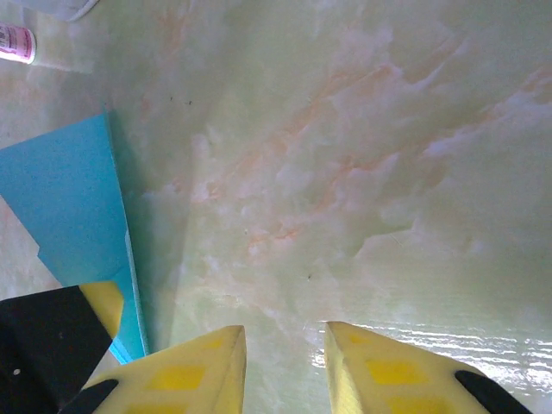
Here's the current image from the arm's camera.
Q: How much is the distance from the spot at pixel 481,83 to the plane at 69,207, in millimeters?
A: 234
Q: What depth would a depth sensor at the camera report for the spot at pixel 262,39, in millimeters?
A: 156
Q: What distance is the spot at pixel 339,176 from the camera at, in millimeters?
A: 142
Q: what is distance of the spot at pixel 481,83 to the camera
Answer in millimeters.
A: 109
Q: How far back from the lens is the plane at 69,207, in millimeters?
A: 218
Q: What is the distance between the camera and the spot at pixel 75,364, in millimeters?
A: 163
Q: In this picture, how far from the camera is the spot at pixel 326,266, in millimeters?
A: 150
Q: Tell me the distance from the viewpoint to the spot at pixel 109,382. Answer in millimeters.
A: 63
